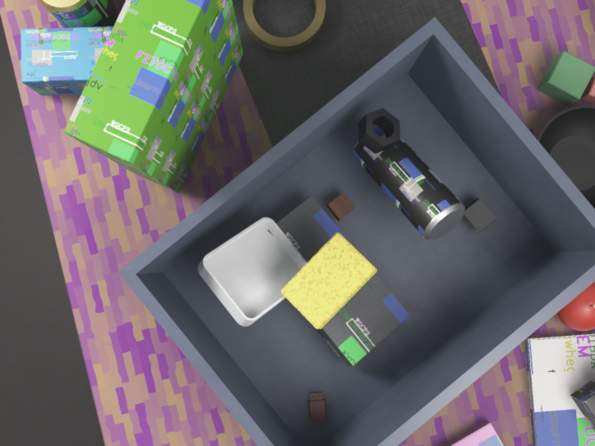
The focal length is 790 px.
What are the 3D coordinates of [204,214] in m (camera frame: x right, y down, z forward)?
(-0.090, -0.008, 0.769)

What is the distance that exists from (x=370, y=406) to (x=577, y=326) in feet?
0.829

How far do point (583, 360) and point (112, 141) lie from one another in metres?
0.602

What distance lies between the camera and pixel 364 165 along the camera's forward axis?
86.1 centimetres

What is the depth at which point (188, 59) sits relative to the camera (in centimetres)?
68.7

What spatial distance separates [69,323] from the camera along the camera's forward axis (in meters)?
1.738

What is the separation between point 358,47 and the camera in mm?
951

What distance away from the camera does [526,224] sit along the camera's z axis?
3.085 feet

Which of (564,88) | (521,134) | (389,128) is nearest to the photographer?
(521,134)

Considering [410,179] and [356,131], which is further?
[356,131]

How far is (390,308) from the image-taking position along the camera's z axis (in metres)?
0.898

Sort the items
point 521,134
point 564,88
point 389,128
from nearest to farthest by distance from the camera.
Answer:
point 521,134 < point 389,128 < point 564,88

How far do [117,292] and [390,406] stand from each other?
343 millimetres

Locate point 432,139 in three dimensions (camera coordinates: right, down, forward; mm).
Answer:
(161, -100, 944)

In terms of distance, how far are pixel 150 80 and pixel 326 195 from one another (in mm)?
341

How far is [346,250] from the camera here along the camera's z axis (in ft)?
2.662

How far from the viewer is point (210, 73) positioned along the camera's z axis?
0.809 meters

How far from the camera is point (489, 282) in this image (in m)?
0.936

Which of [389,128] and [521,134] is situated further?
[389,128]

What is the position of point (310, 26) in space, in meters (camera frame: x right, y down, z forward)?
(0.015, -0.231, 0.927)

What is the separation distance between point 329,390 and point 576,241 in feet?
1.069

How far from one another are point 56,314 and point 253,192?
1.018 meters

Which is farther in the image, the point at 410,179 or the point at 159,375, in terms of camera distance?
the point at 159,375
